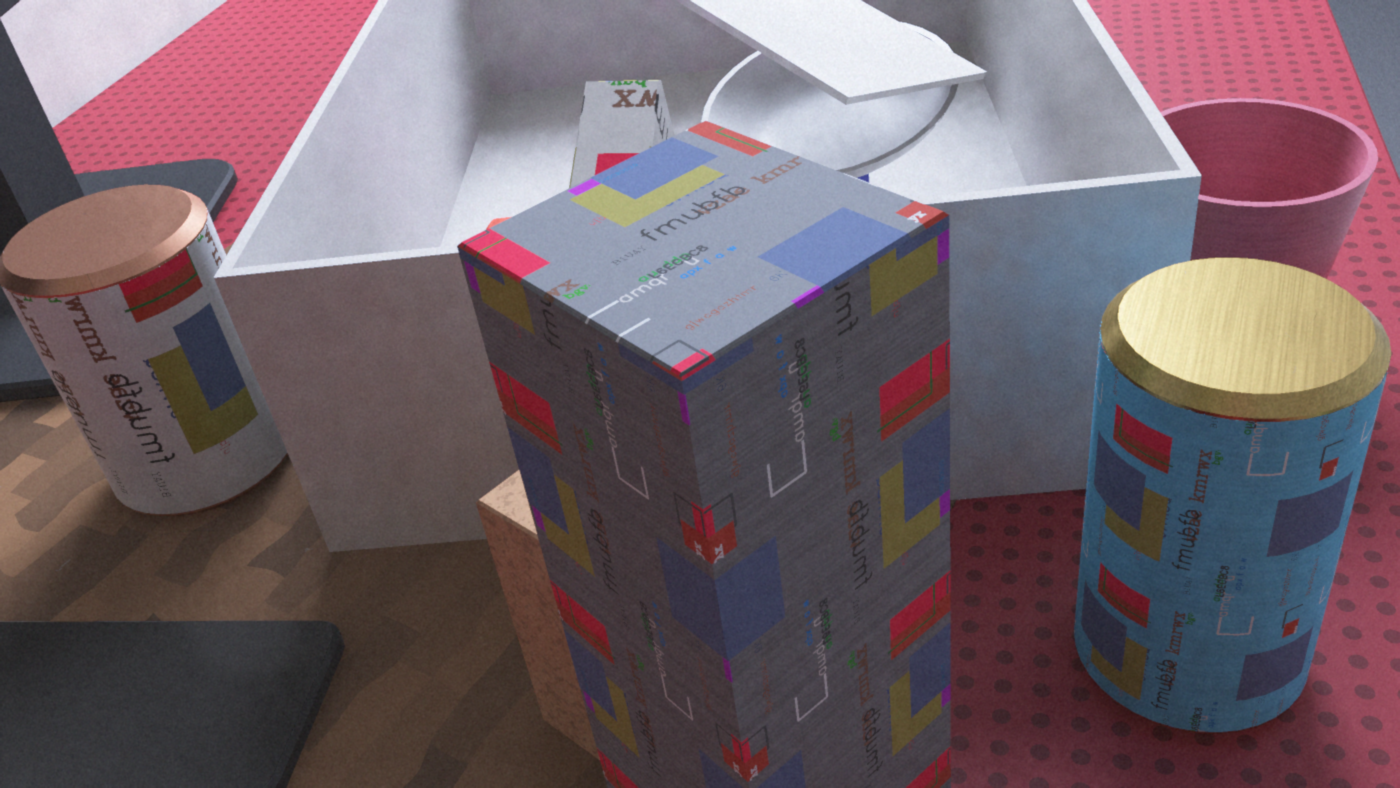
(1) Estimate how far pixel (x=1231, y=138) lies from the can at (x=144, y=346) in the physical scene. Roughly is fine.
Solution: 0.42 m
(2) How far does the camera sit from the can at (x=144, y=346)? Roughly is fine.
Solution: 0.44 m
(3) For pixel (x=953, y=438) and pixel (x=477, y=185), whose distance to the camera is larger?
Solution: Pixel (x=477, y=185)
